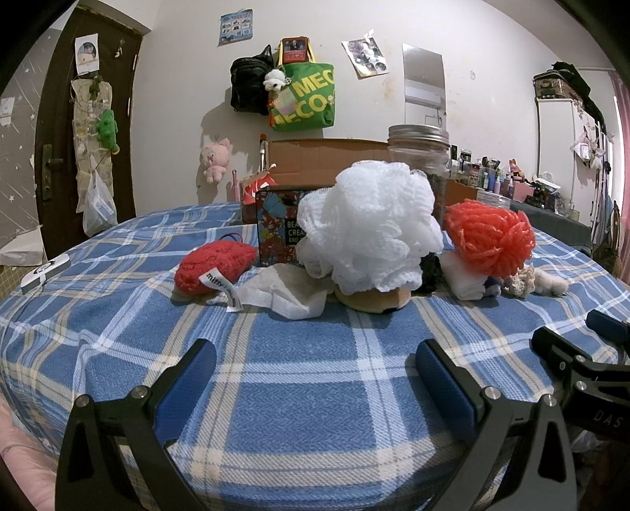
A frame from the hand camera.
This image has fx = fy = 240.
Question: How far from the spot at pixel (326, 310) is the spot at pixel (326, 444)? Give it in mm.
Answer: ~84 mm.

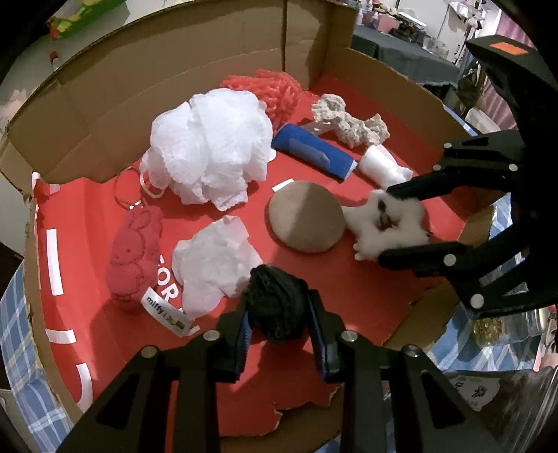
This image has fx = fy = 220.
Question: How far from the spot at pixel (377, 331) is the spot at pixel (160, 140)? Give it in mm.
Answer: ~177 mm.

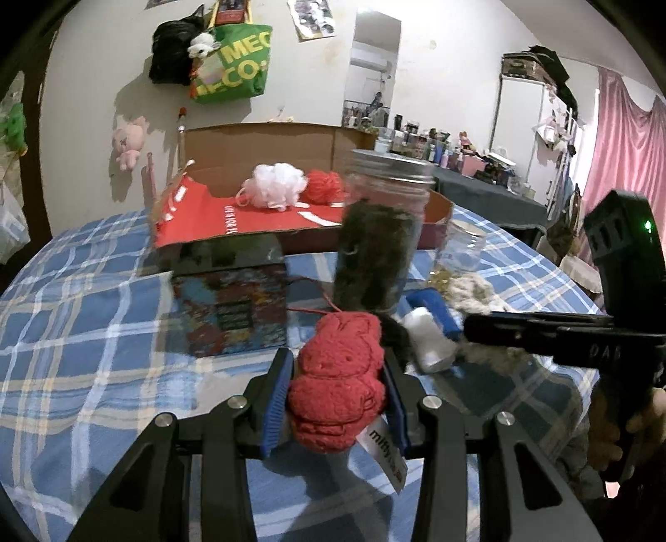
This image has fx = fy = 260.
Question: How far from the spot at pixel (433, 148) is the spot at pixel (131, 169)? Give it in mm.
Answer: ~1601 mm.

